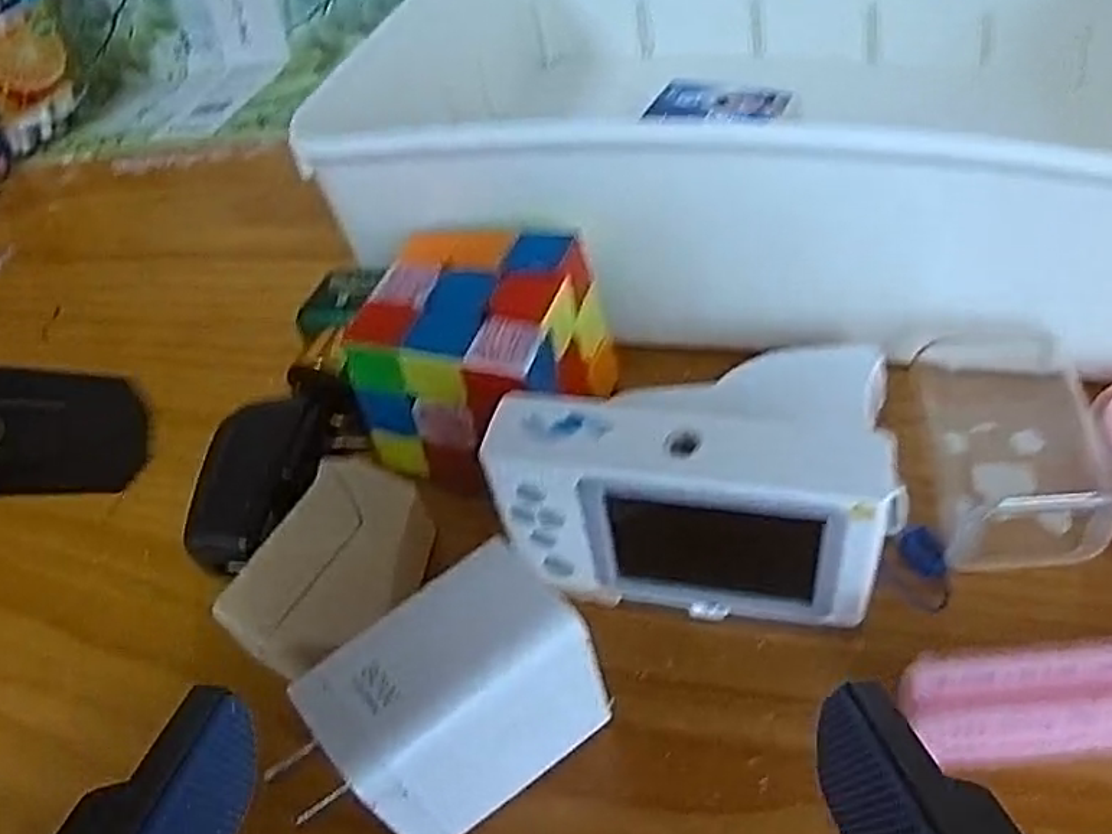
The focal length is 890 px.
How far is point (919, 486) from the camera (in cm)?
23.2
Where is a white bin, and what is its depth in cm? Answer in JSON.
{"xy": [915, 41], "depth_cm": 37.9}
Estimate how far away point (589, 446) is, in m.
0.190
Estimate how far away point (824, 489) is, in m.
0.172
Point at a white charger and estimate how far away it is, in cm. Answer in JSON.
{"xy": [442, 712], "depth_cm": 16.0}
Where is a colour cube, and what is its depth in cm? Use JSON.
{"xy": [466, 321], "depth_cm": 22.6}
